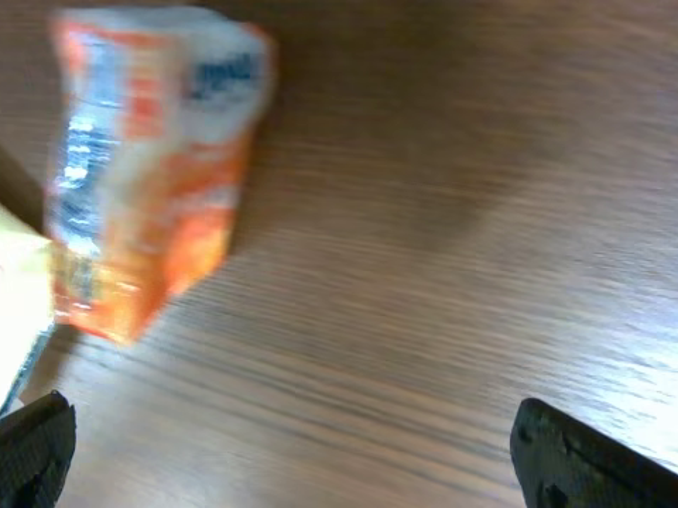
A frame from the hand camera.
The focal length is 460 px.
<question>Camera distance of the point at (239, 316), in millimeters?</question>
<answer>159</answer>
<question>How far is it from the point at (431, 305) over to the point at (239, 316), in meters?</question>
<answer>0.066</answer>
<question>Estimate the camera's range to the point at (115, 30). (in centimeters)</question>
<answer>7.6</answer>
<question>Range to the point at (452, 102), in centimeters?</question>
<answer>11.2</answer>
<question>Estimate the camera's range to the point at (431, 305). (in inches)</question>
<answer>5.3</answer>
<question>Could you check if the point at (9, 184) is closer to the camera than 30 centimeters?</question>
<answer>Yes</answer>
